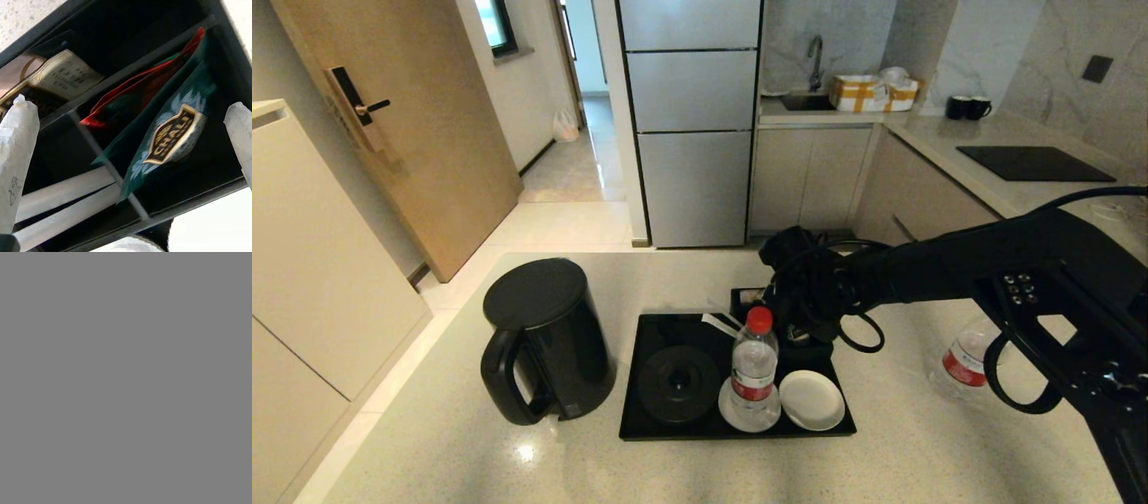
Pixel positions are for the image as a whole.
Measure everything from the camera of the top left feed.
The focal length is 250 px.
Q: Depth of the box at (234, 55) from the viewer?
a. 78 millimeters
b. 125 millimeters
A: b
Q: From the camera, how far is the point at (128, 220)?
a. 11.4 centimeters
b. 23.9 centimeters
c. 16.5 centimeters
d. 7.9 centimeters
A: c
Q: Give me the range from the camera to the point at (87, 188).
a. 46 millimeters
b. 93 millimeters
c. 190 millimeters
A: c
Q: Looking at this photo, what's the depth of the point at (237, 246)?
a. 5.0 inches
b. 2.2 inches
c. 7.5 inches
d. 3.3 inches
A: c
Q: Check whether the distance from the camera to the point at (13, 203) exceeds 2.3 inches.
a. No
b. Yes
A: b
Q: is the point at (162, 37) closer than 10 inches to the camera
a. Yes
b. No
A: a
